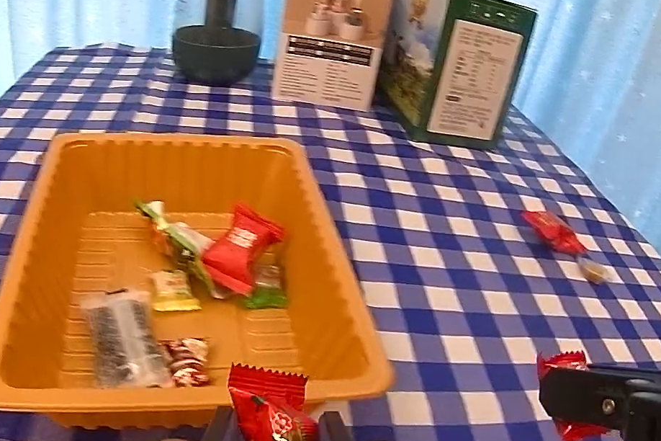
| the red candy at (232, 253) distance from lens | 38 centimeters |
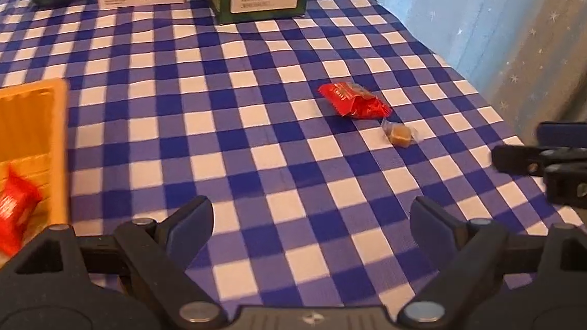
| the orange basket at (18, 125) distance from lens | 27 centimeters |
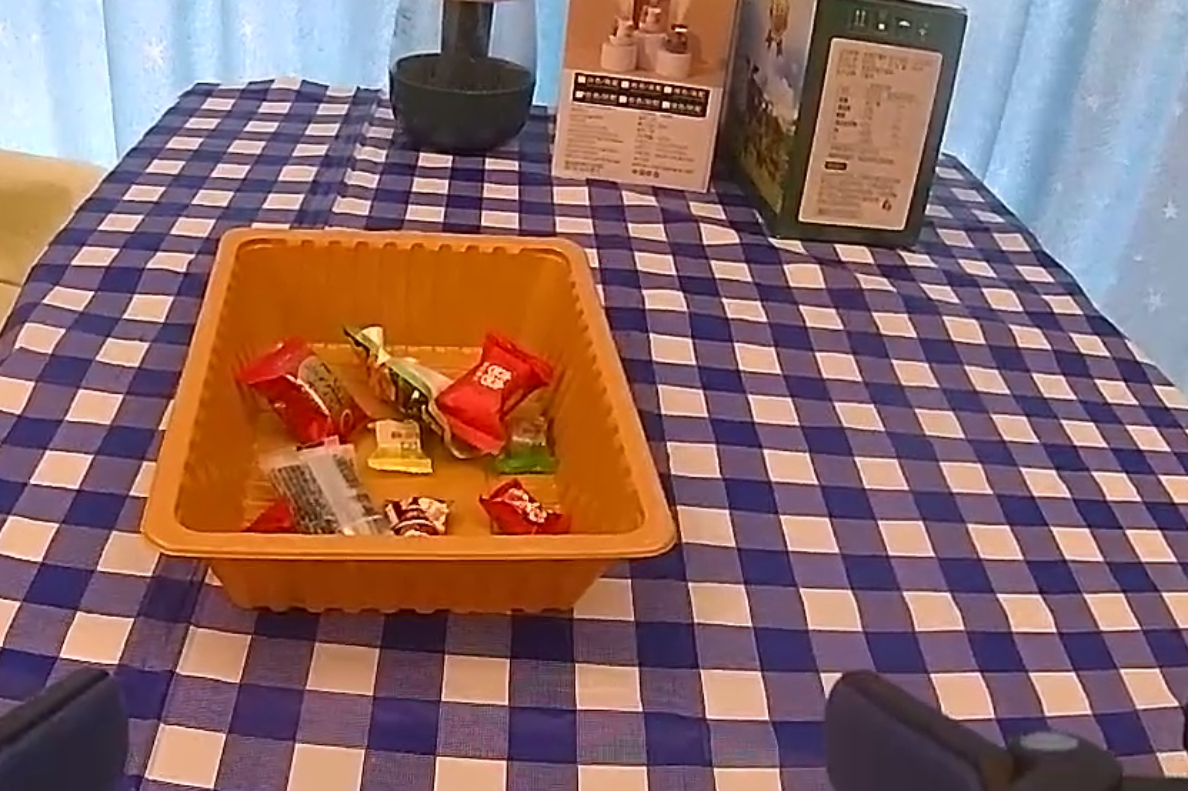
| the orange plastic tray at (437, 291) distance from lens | 63 centimeters |
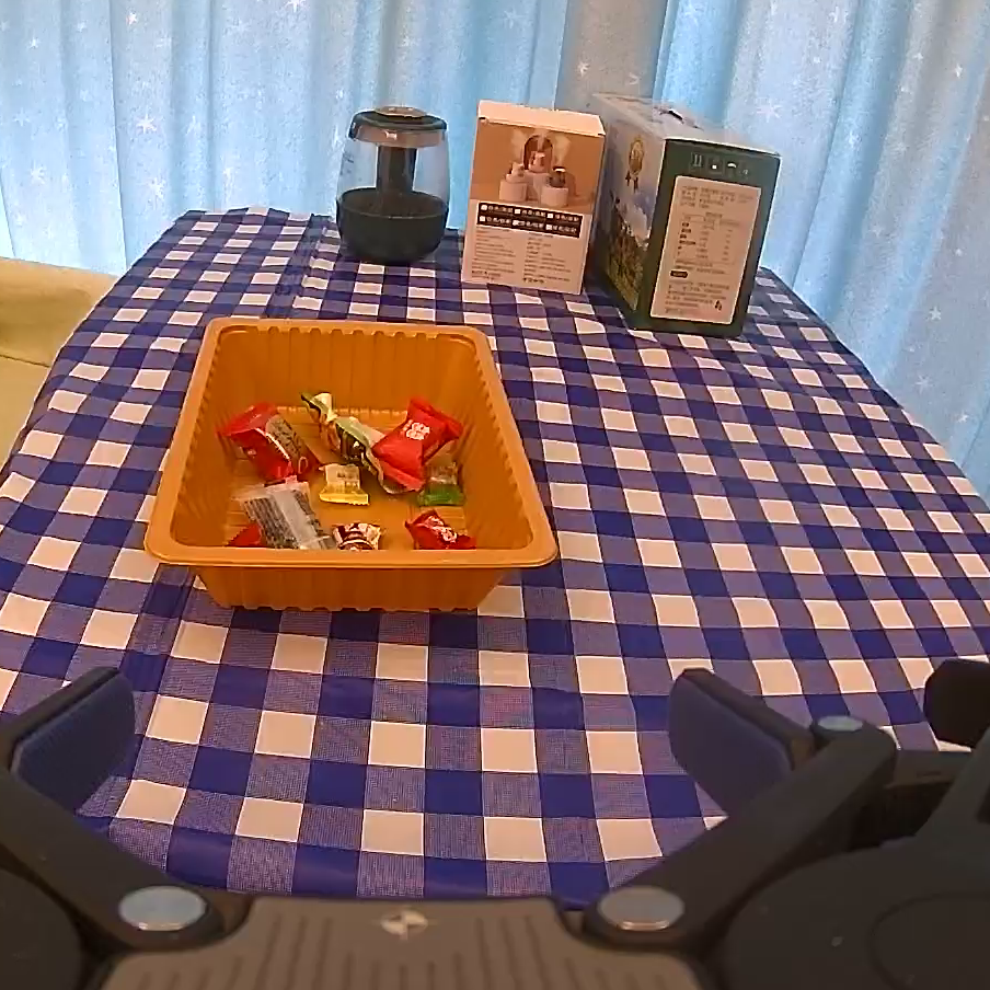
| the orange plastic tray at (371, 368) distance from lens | 63 centimeters |
